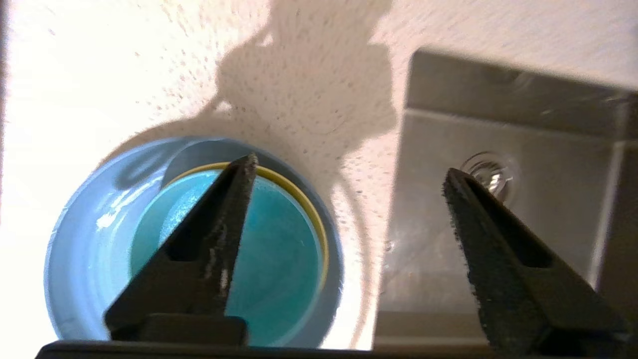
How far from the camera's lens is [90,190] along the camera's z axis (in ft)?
0.674

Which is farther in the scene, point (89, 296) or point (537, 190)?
point (537, 190)

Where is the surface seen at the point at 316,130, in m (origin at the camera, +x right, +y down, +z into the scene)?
(-0.001, -0.041, 0.245)

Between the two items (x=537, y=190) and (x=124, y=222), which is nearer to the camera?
(x=124, y=222)

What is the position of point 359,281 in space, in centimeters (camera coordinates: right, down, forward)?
(3.3, 7.9, 26.4)

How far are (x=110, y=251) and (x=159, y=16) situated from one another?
162 millimetres

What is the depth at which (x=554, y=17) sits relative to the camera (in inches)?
10.95

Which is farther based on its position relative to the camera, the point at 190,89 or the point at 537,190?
the point at 537,190

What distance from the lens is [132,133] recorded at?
0.715 ft

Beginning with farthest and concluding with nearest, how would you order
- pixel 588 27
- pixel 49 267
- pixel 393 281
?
pixel 393 281, pixel 588 27, pixel 49 267

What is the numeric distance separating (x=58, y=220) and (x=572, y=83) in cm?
43.8

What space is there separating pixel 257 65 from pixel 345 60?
66 millimetres

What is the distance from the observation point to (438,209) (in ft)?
1.685

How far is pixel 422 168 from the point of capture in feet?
1.639

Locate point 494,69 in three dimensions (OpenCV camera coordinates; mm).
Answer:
(158, -104, 288)

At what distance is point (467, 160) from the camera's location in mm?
511

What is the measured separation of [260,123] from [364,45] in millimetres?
100

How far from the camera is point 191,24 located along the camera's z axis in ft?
0.720

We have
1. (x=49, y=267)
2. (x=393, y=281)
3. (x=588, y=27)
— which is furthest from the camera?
(x=393, y=281)

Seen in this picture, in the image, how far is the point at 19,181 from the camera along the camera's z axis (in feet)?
0.667

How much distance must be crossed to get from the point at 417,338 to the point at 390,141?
16.18 inches

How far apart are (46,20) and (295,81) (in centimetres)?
16.1

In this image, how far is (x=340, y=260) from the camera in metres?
0.243
